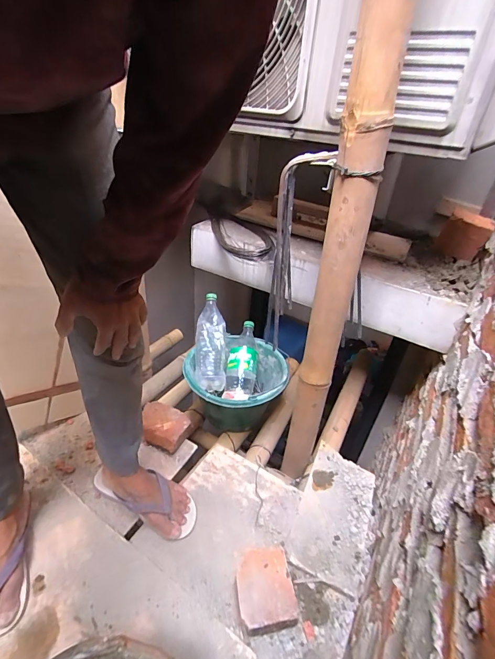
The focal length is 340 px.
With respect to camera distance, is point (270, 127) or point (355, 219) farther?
point (270, 127)

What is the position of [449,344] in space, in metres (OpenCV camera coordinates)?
(0.454, 0.034, 0.753)

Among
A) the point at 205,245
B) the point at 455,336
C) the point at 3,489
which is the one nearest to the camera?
the point at 3,489

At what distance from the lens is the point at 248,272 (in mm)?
957

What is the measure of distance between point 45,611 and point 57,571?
2.44 inches

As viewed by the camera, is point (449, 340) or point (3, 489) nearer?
point (3, 489)

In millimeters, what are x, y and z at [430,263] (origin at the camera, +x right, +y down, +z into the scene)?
(463, -166, 848)

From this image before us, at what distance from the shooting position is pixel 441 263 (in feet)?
2.785

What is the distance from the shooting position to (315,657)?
54.3 centimetres

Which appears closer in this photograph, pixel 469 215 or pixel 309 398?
pixel 309 398

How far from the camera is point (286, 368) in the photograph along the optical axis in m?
0.894

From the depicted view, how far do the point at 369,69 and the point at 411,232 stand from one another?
0.616 meters

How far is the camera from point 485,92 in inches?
18.26

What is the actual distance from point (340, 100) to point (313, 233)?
0.409 metres

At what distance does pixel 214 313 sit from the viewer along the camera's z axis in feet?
3.043

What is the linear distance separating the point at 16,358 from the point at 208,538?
578 millimetres

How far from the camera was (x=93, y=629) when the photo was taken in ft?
1.816

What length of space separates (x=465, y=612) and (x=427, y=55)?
0.647m

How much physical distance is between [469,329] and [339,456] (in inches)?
17.62

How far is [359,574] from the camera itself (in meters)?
0.643

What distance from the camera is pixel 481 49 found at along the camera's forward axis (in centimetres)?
43.6

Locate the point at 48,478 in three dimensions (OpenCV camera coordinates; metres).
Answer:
(-0.451, 0.337, 0.760)

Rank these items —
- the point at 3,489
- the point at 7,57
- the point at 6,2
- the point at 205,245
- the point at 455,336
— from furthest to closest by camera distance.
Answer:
the point at 205,245
the point at 455,336
the point at 3,489
the point at 7,57
the point at 6,2
